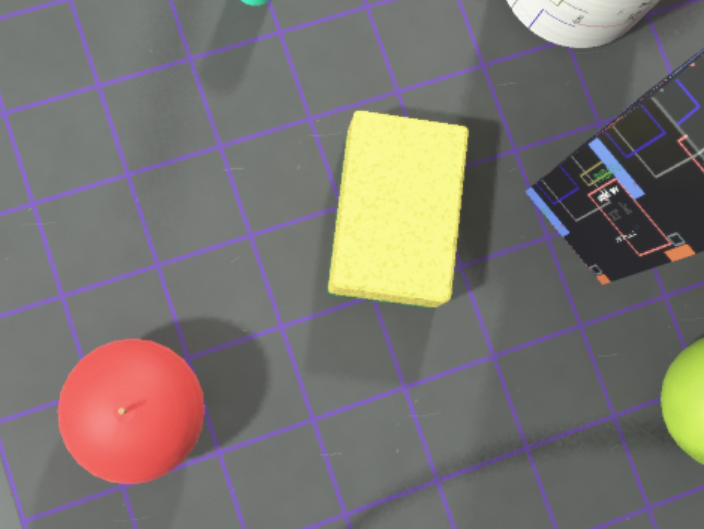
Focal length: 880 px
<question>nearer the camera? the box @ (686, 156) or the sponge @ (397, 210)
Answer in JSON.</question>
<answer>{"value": "box"}</answer>
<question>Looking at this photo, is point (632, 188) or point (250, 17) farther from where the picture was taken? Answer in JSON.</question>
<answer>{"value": "point (250, 17)"}</answer>
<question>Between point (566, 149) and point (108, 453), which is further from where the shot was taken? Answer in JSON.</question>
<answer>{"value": "point (566, 149)"}</answer>
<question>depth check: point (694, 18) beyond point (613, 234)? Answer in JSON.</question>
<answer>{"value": true}</answer>
